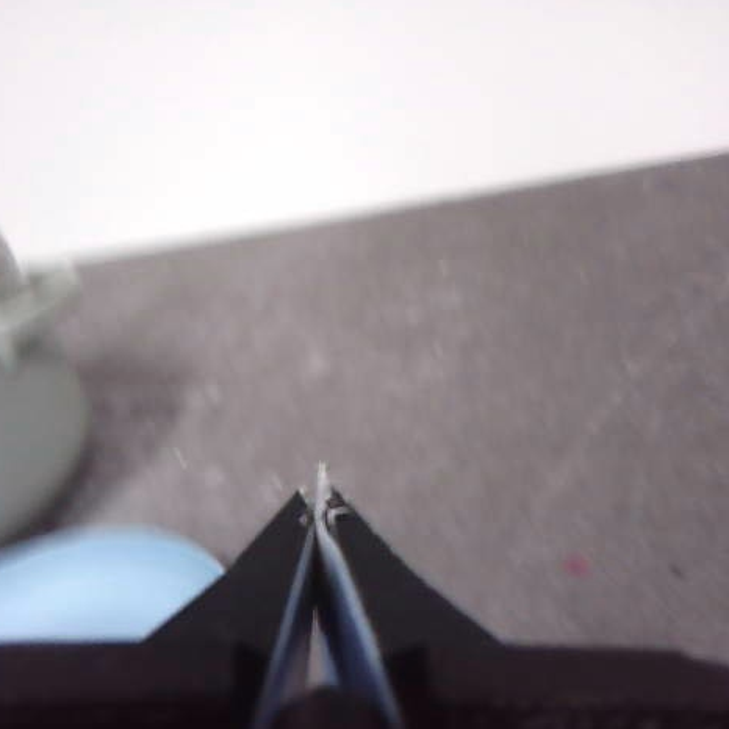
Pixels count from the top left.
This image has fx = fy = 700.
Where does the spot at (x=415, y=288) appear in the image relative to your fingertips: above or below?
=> above
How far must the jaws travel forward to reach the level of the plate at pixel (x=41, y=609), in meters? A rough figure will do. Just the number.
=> 0.15
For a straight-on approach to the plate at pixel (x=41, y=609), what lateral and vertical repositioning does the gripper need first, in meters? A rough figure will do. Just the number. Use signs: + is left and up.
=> +0.13, -0.15
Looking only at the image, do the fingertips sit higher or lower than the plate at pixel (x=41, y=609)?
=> higher
